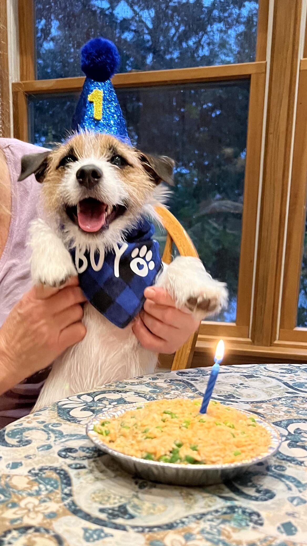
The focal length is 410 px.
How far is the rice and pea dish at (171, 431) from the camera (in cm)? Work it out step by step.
Opposite edges: (92, 428), (270, 435)
True size ≈ 19.8 cm
Apparent size = √((270 - 92)² + (435 - 428)²) = 178 px
Distance from the camera = focal length · true size / apparent size = 410 · 19.8 / 178 = 45.6 cm
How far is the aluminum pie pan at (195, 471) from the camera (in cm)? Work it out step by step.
Opposite edges: (85, 433), (279, 445)
True size ≈ 19.5 cm
Apparent size = √((279 - 85)² + (445 - 433)²) = 194 px
Distance from the camera = focal length · true size / apparent size = 410 · 19.5 / 194 = 41.2 cm
